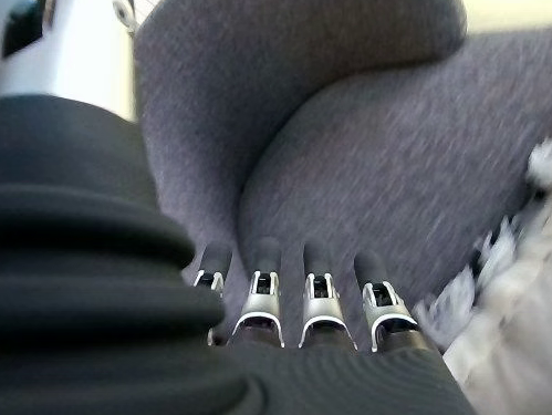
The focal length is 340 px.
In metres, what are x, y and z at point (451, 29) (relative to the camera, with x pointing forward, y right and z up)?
(0.523, 0.274, 0.279)

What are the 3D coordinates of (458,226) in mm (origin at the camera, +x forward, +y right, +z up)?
(405, 210, -20)

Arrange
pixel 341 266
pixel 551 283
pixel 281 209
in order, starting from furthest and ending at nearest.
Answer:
pixel 281 209, pixel 341 266, pixel 551 283

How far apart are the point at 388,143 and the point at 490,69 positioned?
162 mm

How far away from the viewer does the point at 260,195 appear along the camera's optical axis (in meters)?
0.76

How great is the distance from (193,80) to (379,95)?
44.4cm

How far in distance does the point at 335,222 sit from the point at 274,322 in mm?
409

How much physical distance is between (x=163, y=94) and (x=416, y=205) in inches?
24.66

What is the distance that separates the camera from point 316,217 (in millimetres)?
562

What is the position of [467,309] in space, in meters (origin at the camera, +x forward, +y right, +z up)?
(0.390, 0.207, -0.108)

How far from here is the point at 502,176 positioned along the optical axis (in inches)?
15.71

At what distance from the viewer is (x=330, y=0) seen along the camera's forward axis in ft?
2.01

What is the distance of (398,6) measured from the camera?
53.8 centimetres

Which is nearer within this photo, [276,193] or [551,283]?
[551,283]

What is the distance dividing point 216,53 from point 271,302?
0.78 meters

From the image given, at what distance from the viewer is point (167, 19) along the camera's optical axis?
77.1 cm

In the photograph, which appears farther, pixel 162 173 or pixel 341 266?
pixel 162 173

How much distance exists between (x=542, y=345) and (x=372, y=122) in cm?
37.8

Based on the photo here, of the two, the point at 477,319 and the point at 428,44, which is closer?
the point at 477,319

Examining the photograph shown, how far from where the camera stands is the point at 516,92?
421 mm

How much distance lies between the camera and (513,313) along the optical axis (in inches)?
13.66

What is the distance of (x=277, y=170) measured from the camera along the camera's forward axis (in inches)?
29.82

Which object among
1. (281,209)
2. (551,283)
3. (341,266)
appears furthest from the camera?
(281,209)
